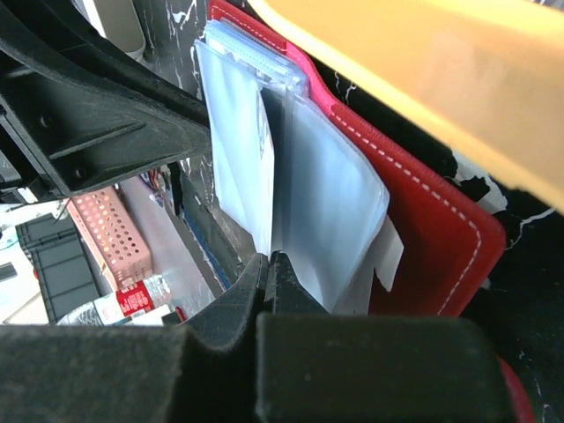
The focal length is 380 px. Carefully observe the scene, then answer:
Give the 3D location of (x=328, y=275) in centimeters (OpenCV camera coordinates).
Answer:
(1.7, 2.3, 14.0)

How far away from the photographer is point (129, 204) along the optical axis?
2.584 feet

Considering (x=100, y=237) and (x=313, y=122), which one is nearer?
(x=313, y=122)

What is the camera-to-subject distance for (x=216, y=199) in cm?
27.2

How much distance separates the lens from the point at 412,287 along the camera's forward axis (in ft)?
0.361

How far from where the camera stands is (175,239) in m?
0.466

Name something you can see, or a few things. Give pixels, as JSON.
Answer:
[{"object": "fanned clear sleeves", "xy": [330, 203]}]

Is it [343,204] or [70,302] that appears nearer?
[343,204]

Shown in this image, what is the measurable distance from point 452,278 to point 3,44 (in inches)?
7.51

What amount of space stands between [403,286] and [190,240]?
305 millimetres

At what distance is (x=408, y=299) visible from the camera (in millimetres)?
113

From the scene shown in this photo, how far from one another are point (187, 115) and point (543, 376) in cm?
18.4

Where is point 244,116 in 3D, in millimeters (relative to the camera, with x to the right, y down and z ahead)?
(-15, -39, 157)

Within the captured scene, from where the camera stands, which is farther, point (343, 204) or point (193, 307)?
point (193, 307)

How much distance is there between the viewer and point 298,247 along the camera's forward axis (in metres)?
0.157

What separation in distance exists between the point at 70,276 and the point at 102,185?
2529mm

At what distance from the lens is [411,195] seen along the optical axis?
0.100 m

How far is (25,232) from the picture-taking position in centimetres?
245.9
